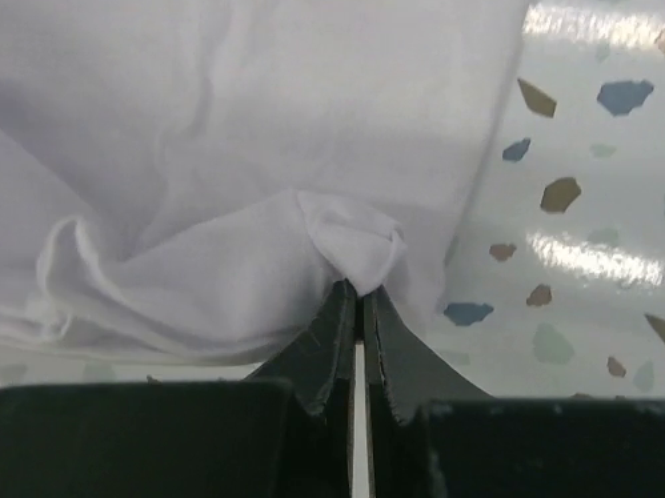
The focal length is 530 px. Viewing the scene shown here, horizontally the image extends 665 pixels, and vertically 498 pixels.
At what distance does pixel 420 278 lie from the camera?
0.214 metres

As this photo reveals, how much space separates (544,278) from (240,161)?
0.134 metres

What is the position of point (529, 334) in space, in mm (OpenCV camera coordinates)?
(82, 36, 214)

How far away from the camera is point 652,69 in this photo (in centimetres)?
17.7

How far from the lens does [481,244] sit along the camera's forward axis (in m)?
0.208

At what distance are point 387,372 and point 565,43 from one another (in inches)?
6.09

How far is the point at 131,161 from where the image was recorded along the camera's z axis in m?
0.232

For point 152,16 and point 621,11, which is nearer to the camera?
point 621,11

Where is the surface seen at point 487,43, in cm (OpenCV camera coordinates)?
(5.7, -7.6, 18.7)

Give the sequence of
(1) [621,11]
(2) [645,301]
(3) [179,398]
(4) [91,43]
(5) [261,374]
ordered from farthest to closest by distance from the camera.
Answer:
(4) [91,43], (2) [645,301], (1) [621,11], (5) [261,374], (3) [179,398]

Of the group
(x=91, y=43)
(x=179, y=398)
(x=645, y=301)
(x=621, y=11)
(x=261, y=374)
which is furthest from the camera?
(x=91, y=43)

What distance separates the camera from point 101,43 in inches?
8.70

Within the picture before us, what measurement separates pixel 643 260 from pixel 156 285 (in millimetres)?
179

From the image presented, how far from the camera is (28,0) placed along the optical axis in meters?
0.223

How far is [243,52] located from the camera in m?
0.209

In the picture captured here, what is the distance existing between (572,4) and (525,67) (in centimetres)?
2.6

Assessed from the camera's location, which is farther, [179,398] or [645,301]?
[645,301]

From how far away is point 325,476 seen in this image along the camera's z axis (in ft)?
0.179

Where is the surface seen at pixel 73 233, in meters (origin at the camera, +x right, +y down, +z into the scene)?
(-0.088, -0.005, 0.183)

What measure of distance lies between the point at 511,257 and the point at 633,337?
60mm

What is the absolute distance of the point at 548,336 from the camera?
0.697 ft

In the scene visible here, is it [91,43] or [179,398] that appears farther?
[91,43]
